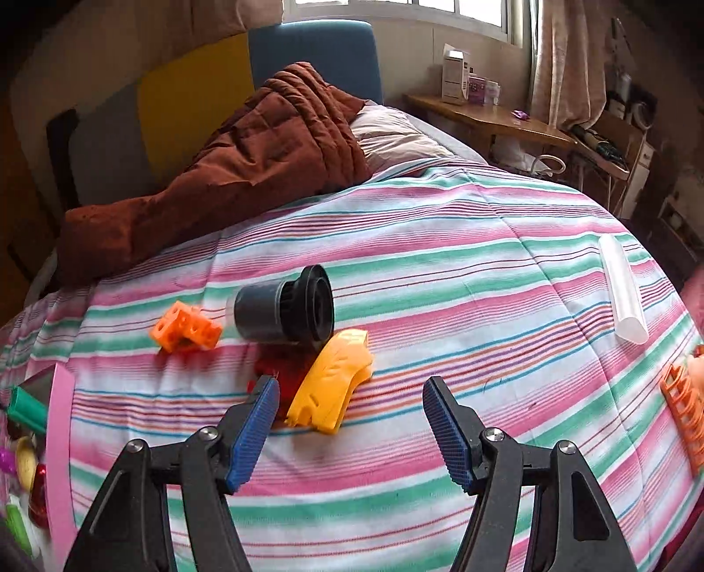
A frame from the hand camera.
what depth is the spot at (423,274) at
0.224 m.
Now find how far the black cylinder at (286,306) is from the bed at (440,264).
0.145 m.
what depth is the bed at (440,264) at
0.231 m.
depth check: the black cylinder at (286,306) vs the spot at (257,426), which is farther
The black cylinder at (286,306).
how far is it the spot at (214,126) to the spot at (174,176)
0.201 m.
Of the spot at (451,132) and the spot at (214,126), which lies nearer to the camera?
The spot at (214,126).
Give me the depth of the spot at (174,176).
0.634 m.
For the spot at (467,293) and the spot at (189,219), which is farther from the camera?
The spot at (189,219).
